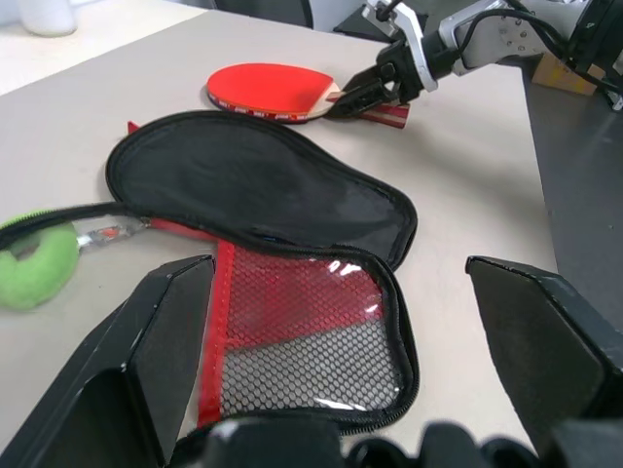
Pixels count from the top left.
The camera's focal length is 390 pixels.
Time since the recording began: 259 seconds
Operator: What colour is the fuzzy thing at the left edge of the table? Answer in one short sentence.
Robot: The fuzzy thing is bright green.
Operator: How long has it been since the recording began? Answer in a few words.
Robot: 259 seconds
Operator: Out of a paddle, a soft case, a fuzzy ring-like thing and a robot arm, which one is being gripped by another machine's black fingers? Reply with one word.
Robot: Paddle
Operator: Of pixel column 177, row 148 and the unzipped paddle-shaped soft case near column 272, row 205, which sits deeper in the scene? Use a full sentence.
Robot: Looking at pixel column 177, row 148 and the unzipped paddle-shaped soft case near column 272, row 205, the one further back is pixel column 177, row 148.
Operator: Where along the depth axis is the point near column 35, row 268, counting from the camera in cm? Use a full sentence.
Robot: The distance between the lens and the point near column 35, row 268 is 23.5 centimeters.
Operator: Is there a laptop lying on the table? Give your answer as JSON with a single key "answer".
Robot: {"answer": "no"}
